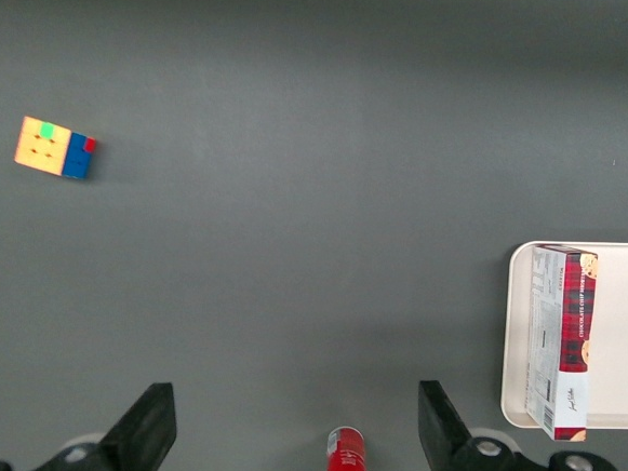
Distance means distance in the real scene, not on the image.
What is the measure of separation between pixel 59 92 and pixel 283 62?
0.298 meters

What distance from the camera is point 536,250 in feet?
1.843

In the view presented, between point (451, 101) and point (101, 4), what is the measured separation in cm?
47.5

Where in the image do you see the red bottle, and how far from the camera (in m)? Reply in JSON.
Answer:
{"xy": [346, 467], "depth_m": 0.500}

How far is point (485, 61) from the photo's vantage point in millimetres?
560

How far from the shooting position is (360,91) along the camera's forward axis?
56.3 centimetres

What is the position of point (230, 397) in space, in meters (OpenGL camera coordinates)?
(-0.117, -0.229, -0.587)

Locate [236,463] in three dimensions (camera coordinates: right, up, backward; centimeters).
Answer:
(-11.2, -32.9, -59.3)

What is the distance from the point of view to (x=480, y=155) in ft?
1.858

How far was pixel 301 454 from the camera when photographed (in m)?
0.592

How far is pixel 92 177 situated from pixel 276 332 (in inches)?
12.77

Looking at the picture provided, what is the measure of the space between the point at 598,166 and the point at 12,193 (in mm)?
796

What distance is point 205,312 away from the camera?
0.581 m

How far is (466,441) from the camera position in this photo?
106 mm

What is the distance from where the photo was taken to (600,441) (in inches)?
23.26
